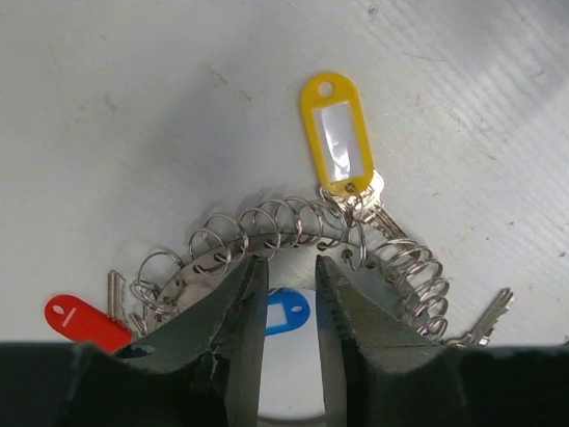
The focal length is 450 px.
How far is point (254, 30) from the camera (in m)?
0.162
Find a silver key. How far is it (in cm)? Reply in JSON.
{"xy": [480, 334], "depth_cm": 21.0}
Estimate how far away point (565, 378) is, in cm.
3.2
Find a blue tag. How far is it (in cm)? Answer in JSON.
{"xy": [287, 297], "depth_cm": 20.2}
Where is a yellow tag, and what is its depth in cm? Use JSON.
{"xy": [329, 97], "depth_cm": 16.9}
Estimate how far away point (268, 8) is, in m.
0.159
